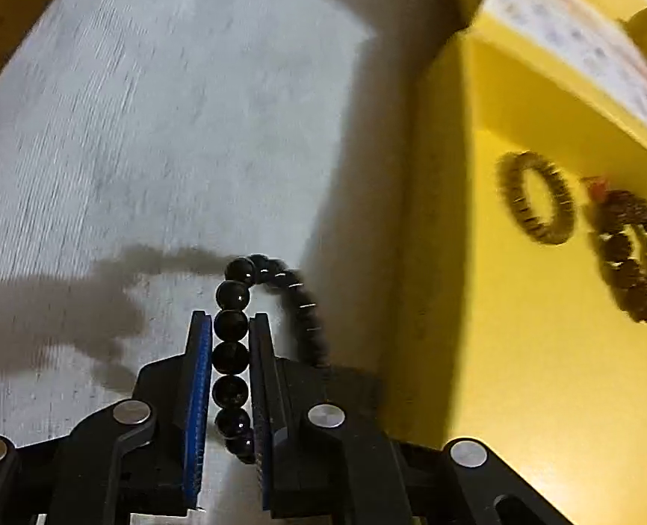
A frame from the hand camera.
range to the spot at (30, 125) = 6.4 in.
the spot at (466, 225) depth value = 6.3 in.
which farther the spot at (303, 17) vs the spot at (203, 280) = The spot at (303, 17).
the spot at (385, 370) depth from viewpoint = 7.1 in.
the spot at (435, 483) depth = 2.9 in.
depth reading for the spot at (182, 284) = 6.4 in.
